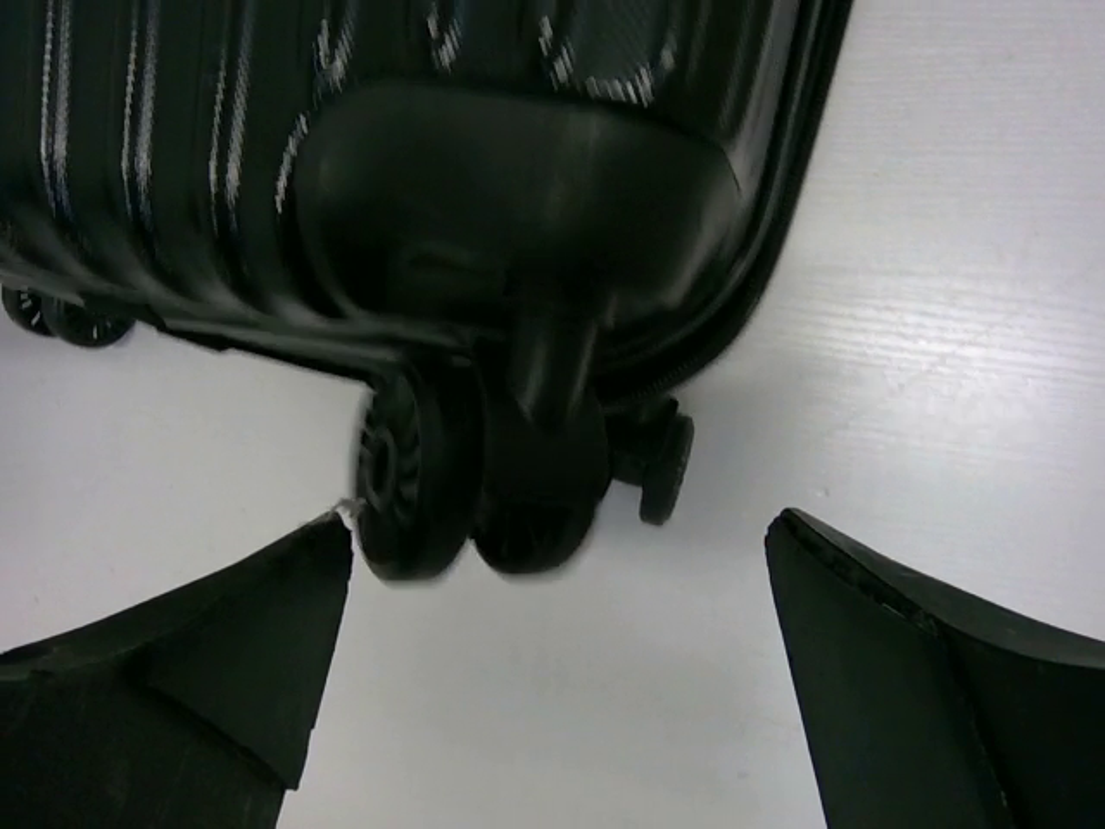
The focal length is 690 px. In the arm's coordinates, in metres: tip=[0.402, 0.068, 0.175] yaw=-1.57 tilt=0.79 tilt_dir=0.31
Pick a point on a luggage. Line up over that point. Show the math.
Luggage: at (451, 240)
Spot straight below the gripper: (559, 510)
Offset right in the image ≈ -0.011 m
Offset up in the image ≈ 0.058 m
Image right, in the arm's axes = (cos(yaw), sin(yaw)) = (cos(-1.57), sin(-1.57)) = (0.001, -1.000)
Image up, in the arm's axes = (-sin(yaw), cos(yaw)) = (1.000, 0.001)
Move = offset right × image right + offset up × image up = -0.011 × (0.001, -1.000) + 0.058 × (1.000, 0.001) = (0.058, 0.011) m
New position = tip + move = (0.402, 0.068) + (0.058, 0.011) = (0.460, 0.079) m
Distance to move = √(0.058² + 0.011²) = 0.059 m
Lined up before the move (within 0.02 m)? 0.059 ≥ 0.02, so no
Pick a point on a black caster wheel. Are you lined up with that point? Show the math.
Black caster wheel: at (432, 406)
Spot straight below the gripper: (559, 510)
Offset right in the image ≈ -0.025 m
Offset up in the image ≈ 0.025 m
Image right, in the arm's axes = (cos(yaw), sin(yaw)) = (cos(-1.57), sin(-1.57)) = (0.001, -1.000)
Image up, in the arm's axes = (-sin(yaw), cos(yaw)) = (1.000, 0.001)
Move = offset right × image right + offset up × image up = -0.025 × (0.001, -1.000) + 0.025 × (1.000, 0.001) = (0.025, 0.025) m
New position = tip + move = (0.402, 0.068) + (0.025, 0.025) = (0.427, 0.093) m
Distance to move = √(0.025² + 0.025²) = 0.035 m
Lined up (within 0.02 m)? 0.035 ≥ 0.02, so no
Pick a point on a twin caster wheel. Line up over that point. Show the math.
Twin caster wheel: at (40, 315)
Spot straight below the gripper: (559, 510)
Offset right in the image ≈ -0.356 m
Offset up in the image ≈ 0.063 m
Image right, in the arm's axes = (cos(yaw), sin(yaw)) = (cos(-1.57), sin(-1.57)) = (0.001, -1.000)
Image up, in the arm's axes = (-sin(yaw), cos(yaw)) = (1.000, 0.001)
Move = offset right × image right + offset up × image up = -0.356 × (0.001, -1.000) + 0.063 × (1.000, 0.001) = (0.063, 0.356) m
New position = tip + move = (0.402, 0.068) + (0.063, 0.356) = (0.465, 0.424) m
Distance to move = √(0.063² + 0.356²) = 0.362 m
Lined up before the move (within 0.02 m)? 0.362 ≥ 0.02, so no
